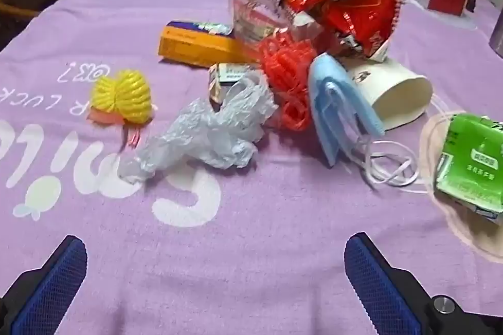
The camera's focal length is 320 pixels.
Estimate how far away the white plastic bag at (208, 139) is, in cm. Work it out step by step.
Actual size ≈ 11.3 cm
Opposite edges: (131, 182), (274, 103)
Apparent size = √((274 - 131)² + (182 - 103)²) = 163 px
Distance from the camera = focal length · actual size / apparent size = 320 · 11.3 / 163 = 22.2 cm
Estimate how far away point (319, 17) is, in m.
0.22
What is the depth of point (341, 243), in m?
0.18
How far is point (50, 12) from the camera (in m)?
0.41
